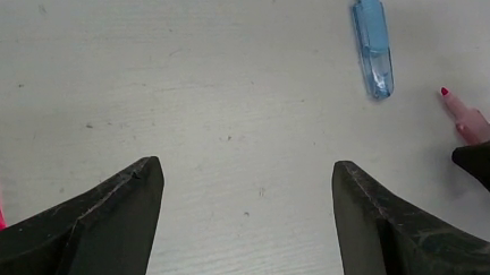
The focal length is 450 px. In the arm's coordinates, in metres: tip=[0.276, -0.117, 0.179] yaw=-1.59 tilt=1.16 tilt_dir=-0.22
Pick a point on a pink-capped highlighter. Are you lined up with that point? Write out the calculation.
Pink-capped highlighter: pixel (472, 126)
Where the gripper would land, going straight down: (155, 195)
Error right in the picture ≈ 0.279 m
Error up in the picture ≈ 0.069 m
Picture right, in the arm's axes = (cos(yaw), sin(yaw)) = (cos(-1.59), sin(-1.59)) = (-0.019, -1.000)
Picture up, in the arm's axes = (-sin(yaw), cos(yaw)) = (1.000, -0.019)
Move = error right × picture right + error up × picture up = 0.279 × (-0.019, -1.000) + 0.069 × (1.000, -0.019) = (0.064, -0.280) m
New position = tip + move = (0.276, -0.117) + (0.064, -0.280) = (0.340, -0.397) m
Distance to move = √(0.064² + (-0.280)²) = 0.287 m
Lined up (within 0.02 m)? 0.287 ≥ 0.02, so no
